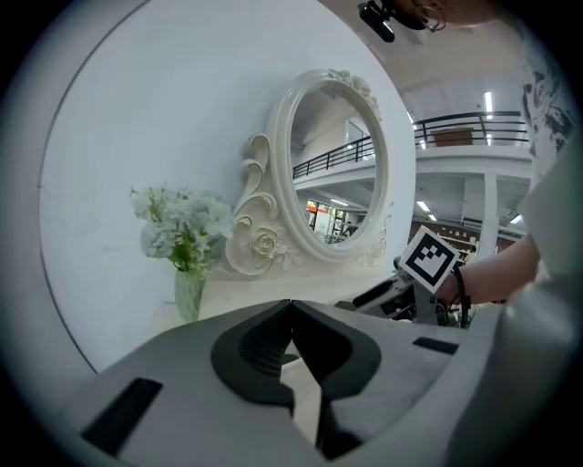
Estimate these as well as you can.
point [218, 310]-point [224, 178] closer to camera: Point [218, 310].
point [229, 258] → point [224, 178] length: 181 mm.
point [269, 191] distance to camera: 288 mm.
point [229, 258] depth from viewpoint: 273 mm.
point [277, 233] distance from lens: 318 mm.
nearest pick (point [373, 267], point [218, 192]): Point [218, 192].
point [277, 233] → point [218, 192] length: 165 mm.
